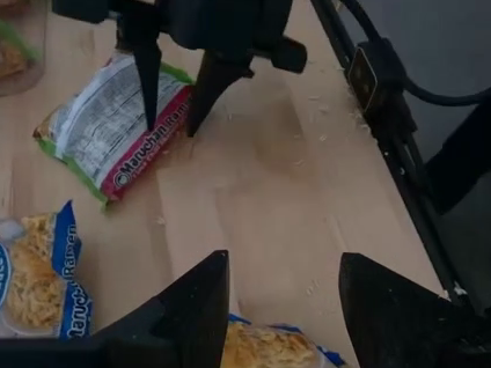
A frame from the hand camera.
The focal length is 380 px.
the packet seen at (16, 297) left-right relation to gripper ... Left.
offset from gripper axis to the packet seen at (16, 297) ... Left: 18 cm, down: 10 cm.
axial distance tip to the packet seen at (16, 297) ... 13 cm.
